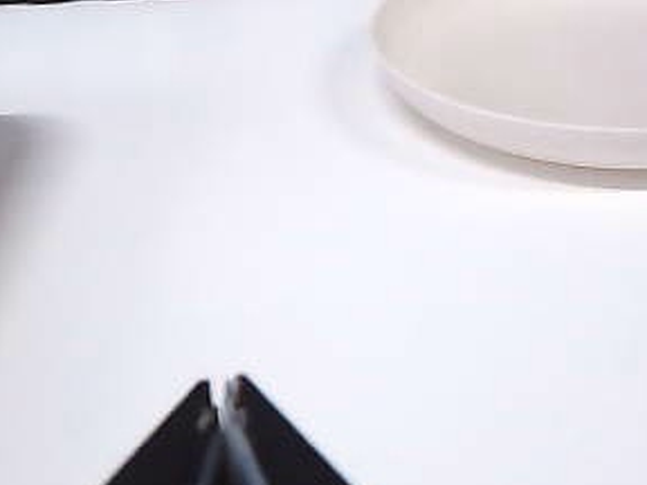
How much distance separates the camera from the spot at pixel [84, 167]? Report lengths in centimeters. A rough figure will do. 42 centimeters
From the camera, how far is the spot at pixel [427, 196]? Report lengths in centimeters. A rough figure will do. 38 centimeters
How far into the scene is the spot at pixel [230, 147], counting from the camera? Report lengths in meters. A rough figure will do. 0.42 meters
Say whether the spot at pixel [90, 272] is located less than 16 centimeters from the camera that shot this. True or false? false
